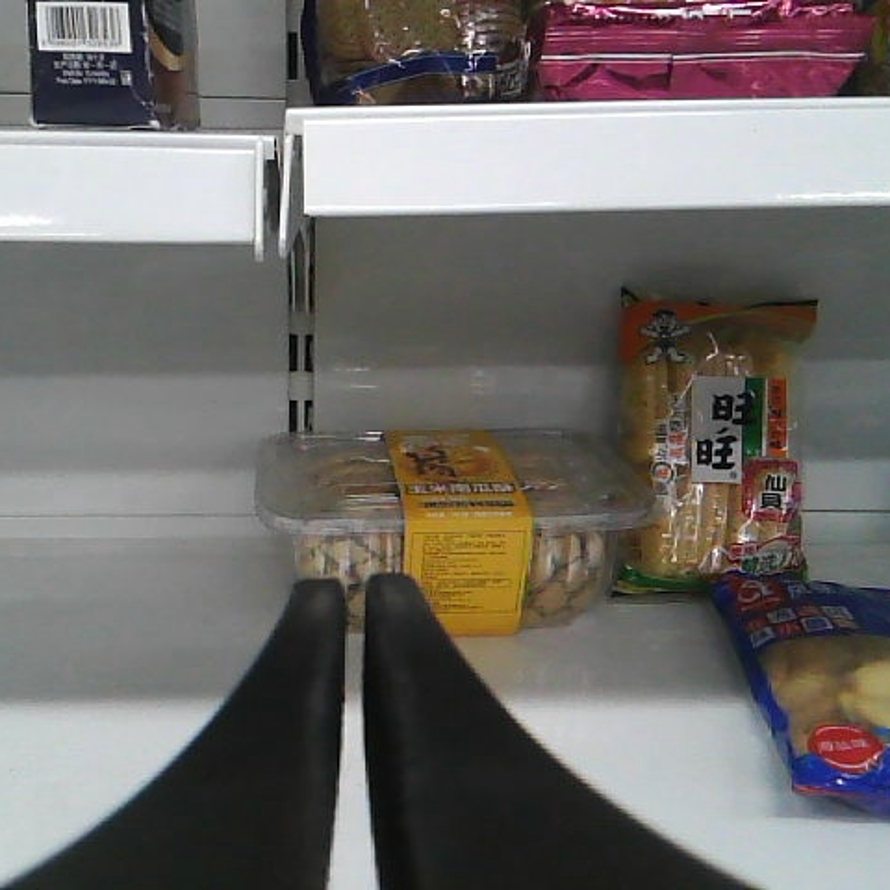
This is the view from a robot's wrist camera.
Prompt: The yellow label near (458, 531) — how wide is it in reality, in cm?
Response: ~7.2 cm

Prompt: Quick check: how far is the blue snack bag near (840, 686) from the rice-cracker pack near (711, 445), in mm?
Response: ~185 mm

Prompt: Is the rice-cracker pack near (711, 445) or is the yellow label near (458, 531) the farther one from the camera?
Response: the rice-cracker pack

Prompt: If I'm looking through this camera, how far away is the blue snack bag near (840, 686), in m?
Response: ~0.456 m

